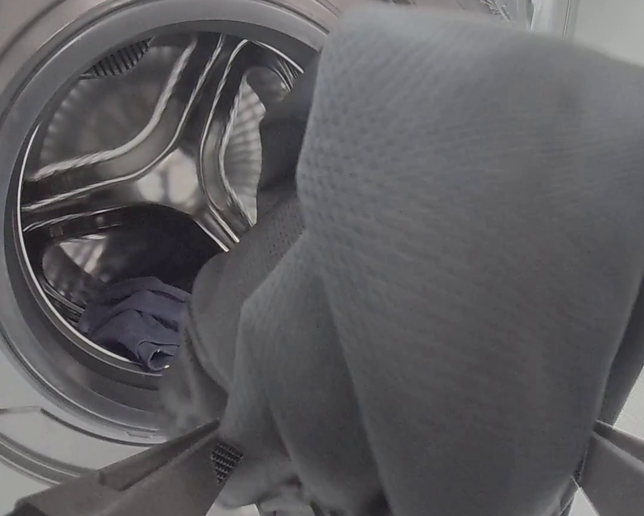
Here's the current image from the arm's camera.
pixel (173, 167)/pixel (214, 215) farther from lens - pixel (214, 215)
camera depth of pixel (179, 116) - 0.390 m
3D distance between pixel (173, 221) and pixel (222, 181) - 0.092 m
